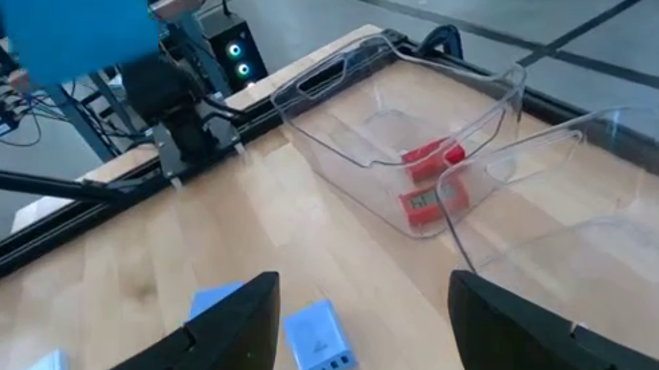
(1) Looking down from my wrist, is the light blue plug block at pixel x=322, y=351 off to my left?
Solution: Yes
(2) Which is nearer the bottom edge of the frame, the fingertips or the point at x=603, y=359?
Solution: The point at x=603, y=359
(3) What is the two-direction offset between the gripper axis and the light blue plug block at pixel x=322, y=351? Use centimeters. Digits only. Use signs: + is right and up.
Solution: (-1.6, -17.2)
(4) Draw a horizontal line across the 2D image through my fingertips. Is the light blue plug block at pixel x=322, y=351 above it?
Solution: No
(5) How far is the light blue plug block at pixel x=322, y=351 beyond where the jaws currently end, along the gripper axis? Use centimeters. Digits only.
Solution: 19.6
